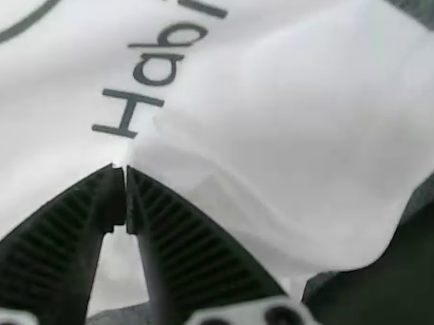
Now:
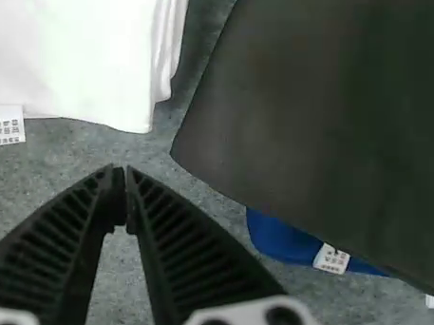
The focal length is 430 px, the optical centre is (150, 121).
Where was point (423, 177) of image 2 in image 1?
out of view
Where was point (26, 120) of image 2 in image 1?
[105, 309]
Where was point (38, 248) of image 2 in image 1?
on the gripper
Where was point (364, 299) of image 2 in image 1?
out of view
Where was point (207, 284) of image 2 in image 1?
on the gripper
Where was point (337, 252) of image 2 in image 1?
out of view
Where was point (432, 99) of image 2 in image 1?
out of view
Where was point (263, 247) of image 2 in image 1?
out of view
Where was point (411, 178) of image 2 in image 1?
out of view
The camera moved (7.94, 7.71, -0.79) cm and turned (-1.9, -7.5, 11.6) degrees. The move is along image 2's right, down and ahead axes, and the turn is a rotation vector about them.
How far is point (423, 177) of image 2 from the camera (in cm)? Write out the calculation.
Match in image 1: out of view, so can't triangulate
Estimated depth ~ 16.5 cm
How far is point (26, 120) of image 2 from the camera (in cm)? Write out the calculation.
Match in image 1: (105, 309)
Lens distortion: small
Without the rotation = (105, 309) rotated by (1.9, 7.5, -11.6) degrees = (198, 292)
Shift in x = 198 - 26 = 172 px
Pixels from centre = 198 - 150 = 48 px
Depth = (focal length * move right - pixels from centre * move ahead) / shift = (430 * 7.94 - 48 * (-0.79)) / 172 = (3414.2 - (-37.92)) / 172 = 3452.12 / 172 = 20.1 cm
